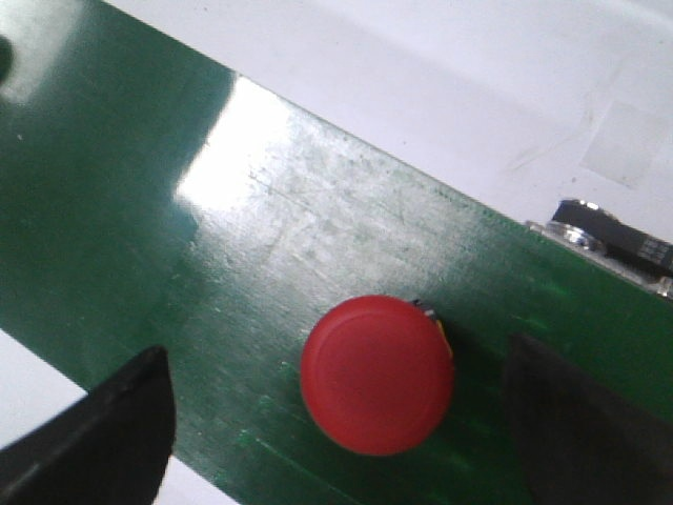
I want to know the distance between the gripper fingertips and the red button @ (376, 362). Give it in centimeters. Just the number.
1.7
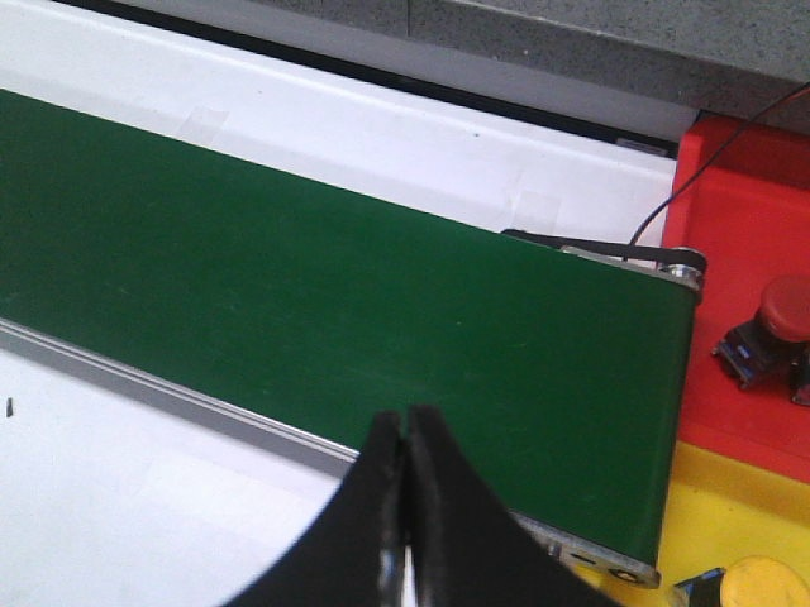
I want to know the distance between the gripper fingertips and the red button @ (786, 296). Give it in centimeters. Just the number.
29.6
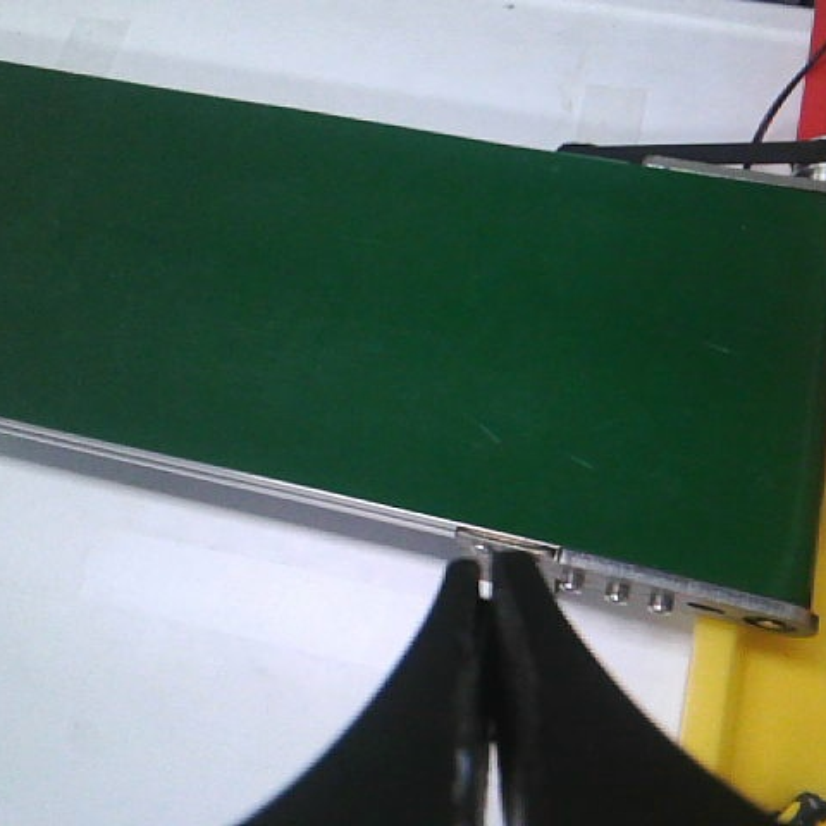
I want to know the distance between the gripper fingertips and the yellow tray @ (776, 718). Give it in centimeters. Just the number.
23.3
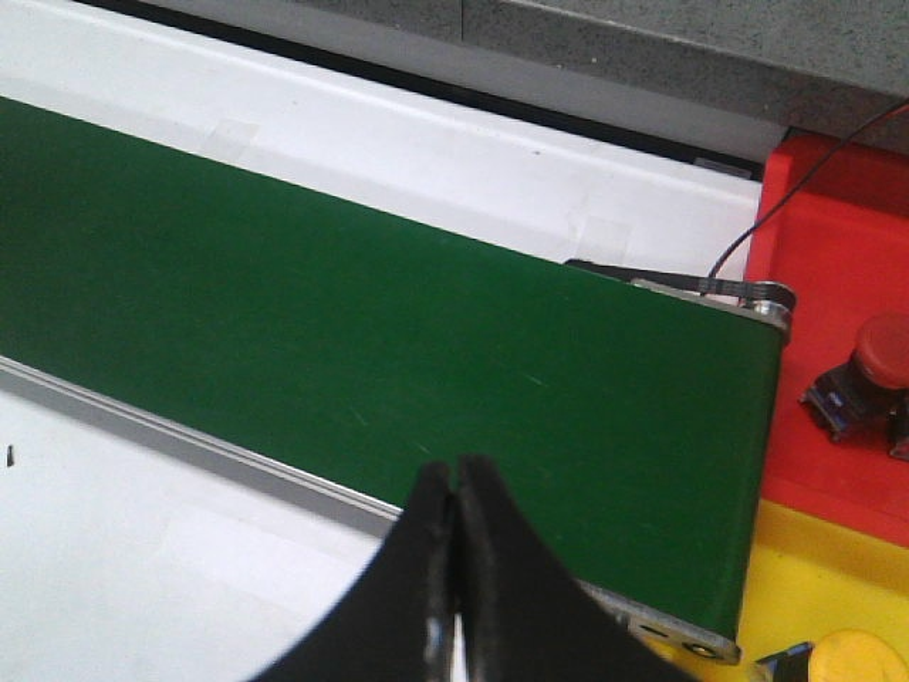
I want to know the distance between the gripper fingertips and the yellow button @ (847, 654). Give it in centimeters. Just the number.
22.1
